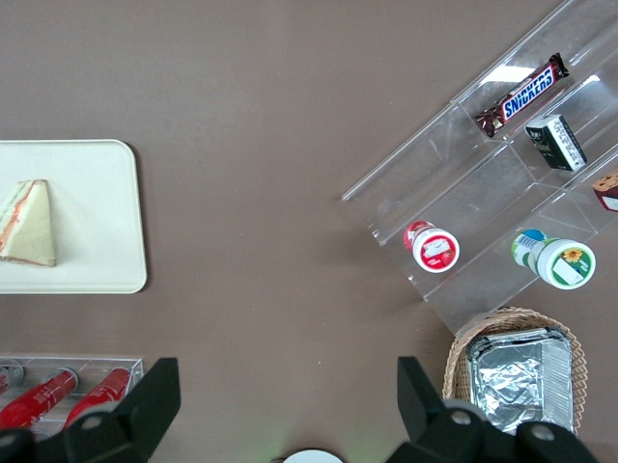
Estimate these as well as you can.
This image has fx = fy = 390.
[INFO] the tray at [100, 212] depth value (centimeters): 63
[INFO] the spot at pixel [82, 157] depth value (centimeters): 61
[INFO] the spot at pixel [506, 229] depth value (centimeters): 61
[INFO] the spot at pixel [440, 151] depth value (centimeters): 59
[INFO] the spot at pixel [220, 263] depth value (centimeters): 64
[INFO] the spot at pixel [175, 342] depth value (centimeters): 68
